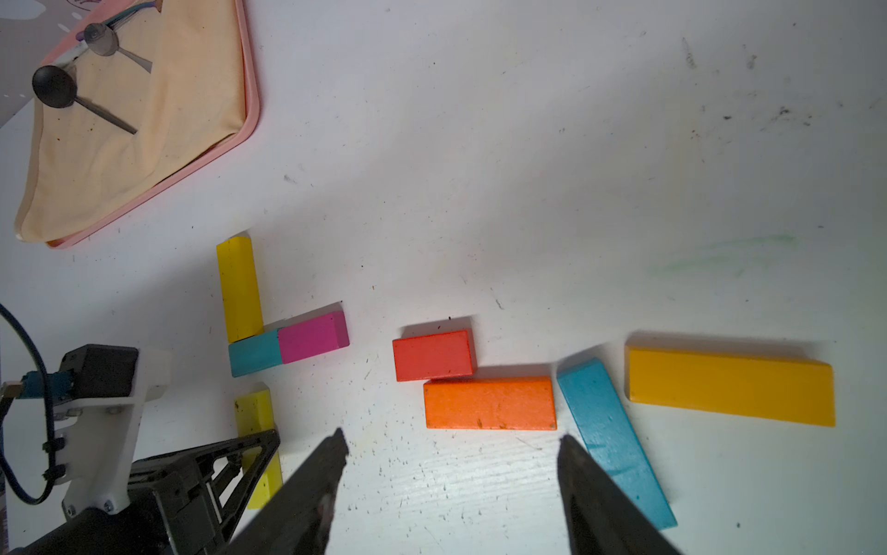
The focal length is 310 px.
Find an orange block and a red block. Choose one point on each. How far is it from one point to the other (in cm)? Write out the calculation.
Orange block: at (490, 403), depth ≈ 21.1 cm
Red block: at (432, 355), depth ≈ 22.5 cm
Gap across the image ≈ 4.8 cm
Depth gap = 22.5 − 21.1 = 1.4 cm
Total distance = √(gap across the image² + depth gap²) = √(4.8² + 1.4²) = 5.0 cm
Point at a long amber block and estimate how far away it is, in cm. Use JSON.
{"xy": [729, 386], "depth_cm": 17.0}
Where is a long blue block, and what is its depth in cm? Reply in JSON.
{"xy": [615, 437], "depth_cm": 18.8}
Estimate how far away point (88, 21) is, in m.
0.416
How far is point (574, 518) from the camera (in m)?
0.082
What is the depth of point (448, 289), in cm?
24.0
